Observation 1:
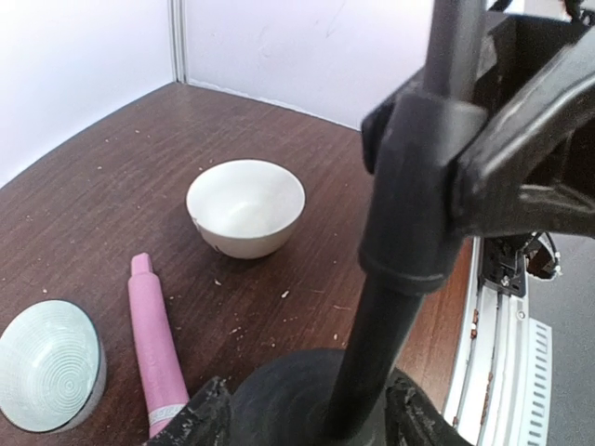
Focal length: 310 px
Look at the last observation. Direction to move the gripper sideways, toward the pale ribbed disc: left.
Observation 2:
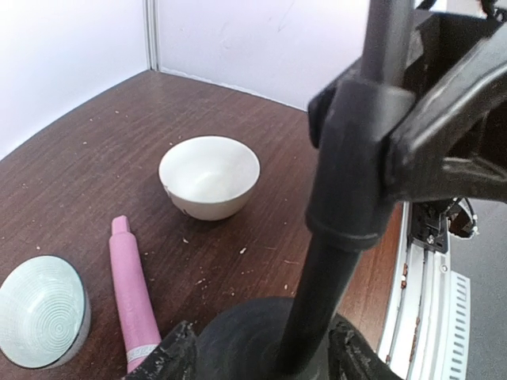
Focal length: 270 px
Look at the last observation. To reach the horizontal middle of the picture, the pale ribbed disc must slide right.
